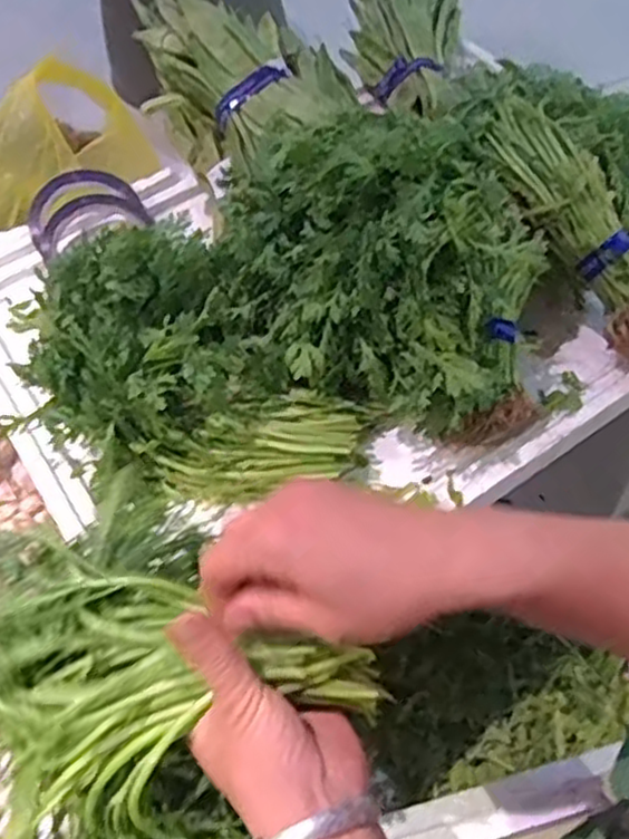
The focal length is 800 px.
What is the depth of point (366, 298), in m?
0.493
